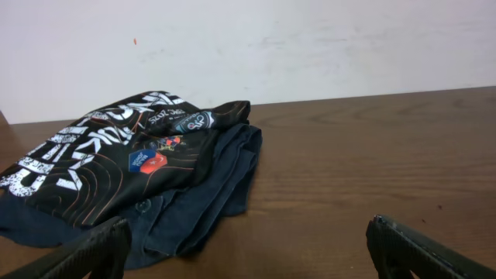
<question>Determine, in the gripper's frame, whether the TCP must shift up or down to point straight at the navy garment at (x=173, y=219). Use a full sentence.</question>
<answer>For pointing at the navy garment at (x=173, y=219), the required vertical shift in the gripper frame is down.</answer>
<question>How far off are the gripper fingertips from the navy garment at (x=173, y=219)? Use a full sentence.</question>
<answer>The gap between the jaw tips and the navy garment at (x=173, y=219) is about 6.5 in.</answer>
